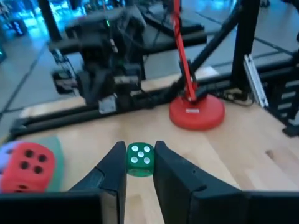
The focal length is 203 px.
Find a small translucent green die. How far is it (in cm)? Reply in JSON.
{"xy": [139, 157], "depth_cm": 9.7}
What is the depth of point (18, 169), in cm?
34.7
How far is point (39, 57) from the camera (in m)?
3.846
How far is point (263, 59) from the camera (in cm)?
244.0
